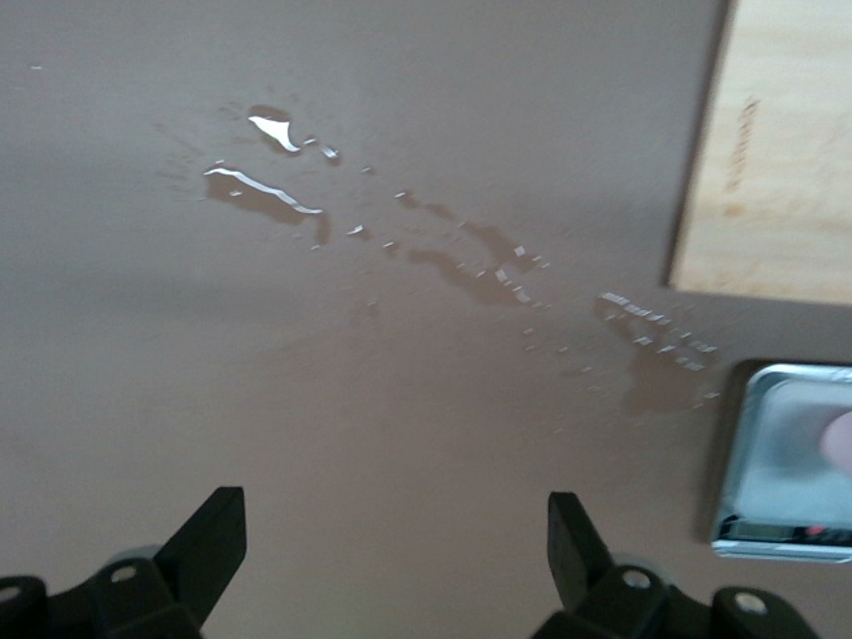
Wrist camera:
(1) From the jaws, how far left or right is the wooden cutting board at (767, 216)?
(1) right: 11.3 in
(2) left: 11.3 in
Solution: (1)
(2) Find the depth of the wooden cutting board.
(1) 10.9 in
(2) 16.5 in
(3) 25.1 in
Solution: (2)
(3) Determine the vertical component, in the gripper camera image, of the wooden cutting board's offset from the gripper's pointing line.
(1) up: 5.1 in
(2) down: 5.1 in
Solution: (1)
